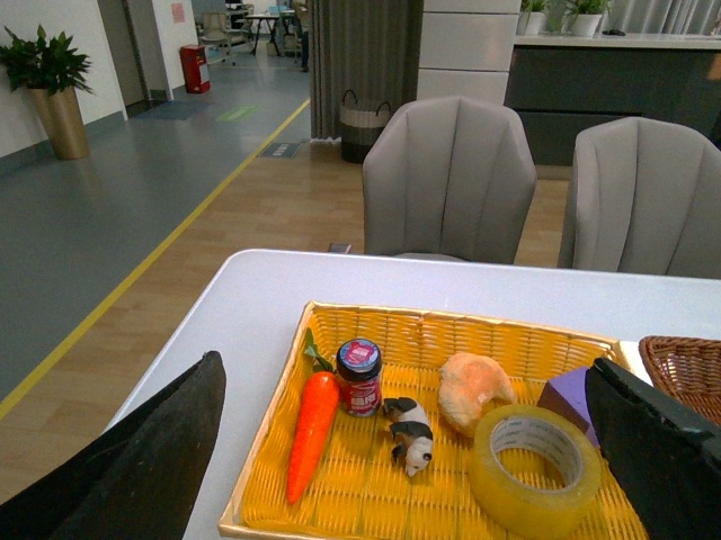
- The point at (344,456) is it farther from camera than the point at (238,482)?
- yep
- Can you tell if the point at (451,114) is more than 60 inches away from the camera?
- nope
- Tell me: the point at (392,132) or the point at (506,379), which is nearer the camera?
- the point at (506,379)
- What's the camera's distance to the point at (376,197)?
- 44.7 inches
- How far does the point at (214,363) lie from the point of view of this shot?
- 3.7 inches
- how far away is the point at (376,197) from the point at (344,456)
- 30.9 inches
